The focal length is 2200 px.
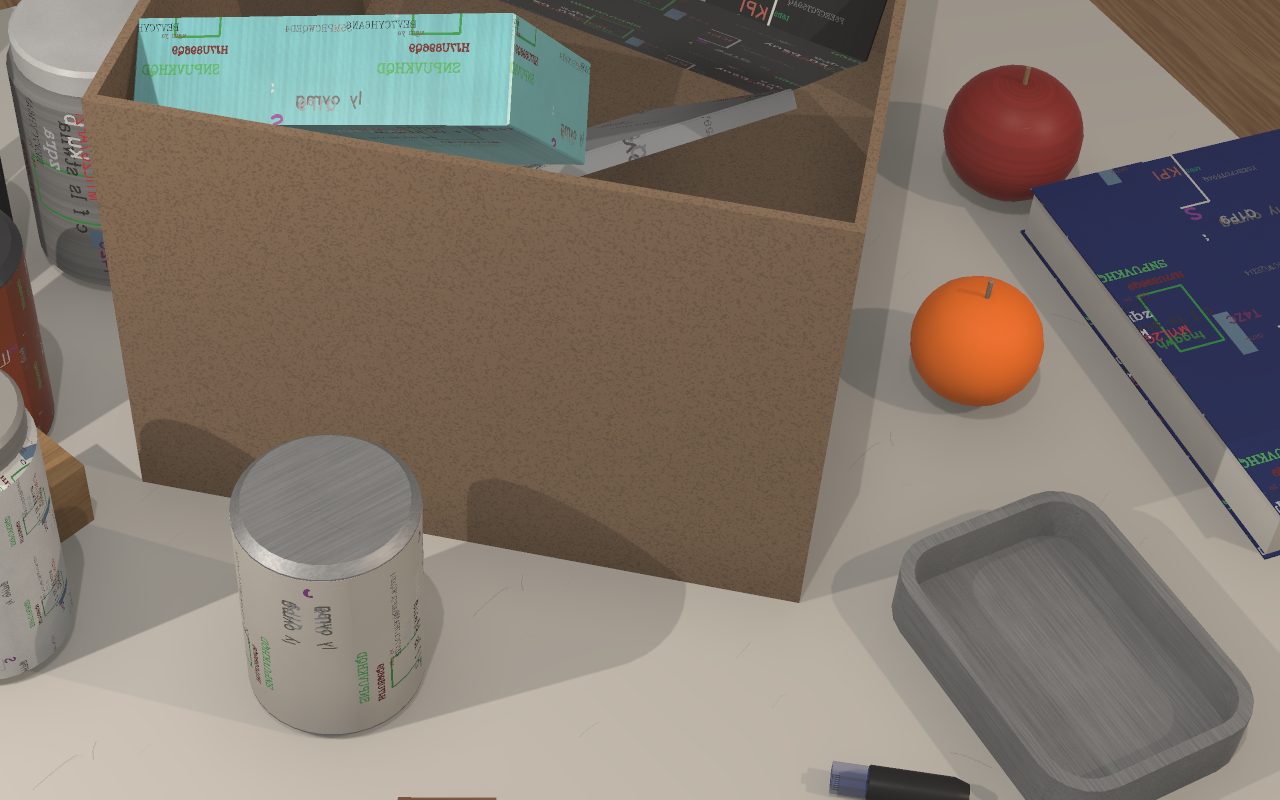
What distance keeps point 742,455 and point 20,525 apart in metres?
0.29

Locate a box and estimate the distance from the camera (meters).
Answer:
[379,80], 0.835 meters

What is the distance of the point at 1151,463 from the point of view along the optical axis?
3.405 feet

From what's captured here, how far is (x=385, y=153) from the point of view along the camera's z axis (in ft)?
2.71

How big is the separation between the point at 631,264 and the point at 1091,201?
364 millimetres

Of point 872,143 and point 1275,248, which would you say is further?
point 1275,248

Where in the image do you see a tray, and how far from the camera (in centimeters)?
[1070,653], 95.4 centimeters

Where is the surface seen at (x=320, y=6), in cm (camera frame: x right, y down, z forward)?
(-16.5, -20.3, 113.6)

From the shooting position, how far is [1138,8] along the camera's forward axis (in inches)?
111.34

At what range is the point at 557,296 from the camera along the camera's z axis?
2.825ft

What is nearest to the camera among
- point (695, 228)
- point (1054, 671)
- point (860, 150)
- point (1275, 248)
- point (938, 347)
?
point (695, 228)

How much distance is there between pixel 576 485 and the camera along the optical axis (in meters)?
0.94

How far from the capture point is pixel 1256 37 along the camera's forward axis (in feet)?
9.19

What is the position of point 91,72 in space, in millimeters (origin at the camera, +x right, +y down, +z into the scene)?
(-244, -146, 981)

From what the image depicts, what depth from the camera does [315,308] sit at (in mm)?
892

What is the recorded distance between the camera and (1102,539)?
97.6 centimetres

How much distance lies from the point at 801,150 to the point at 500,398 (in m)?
0.33

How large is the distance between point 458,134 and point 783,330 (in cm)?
14.6

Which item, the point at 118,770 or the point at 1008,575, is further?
the point at 1008,575
